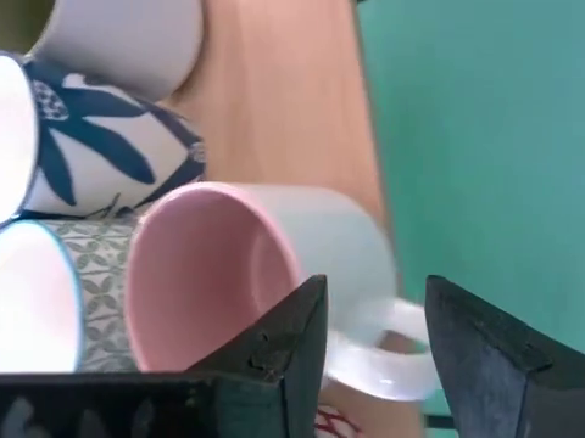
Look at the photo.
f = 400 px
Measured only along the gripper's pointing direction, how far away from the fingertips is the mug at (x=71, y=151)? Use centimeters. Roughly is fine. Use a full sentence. Ignoring sideways offset, the mug at (x=71, y=151) is ahead of the fingertips along the approach axis by 8cm.
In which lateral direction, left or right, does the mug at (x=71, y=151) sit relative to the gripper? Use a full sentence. To reach the mug at (x=71, y=151), the hand has to go left.
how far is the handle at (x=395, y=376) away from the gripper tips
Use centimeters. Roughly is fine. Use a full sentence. The distance separating the handle at (x=395, y=376) from the fingertips is 3cm.
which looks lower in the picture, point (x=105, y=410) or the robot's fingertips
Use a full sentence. In the picture, point (x=105, y=410) appears lower than the robot's fingertips.
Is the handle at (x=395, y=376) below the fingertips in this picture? Yes.
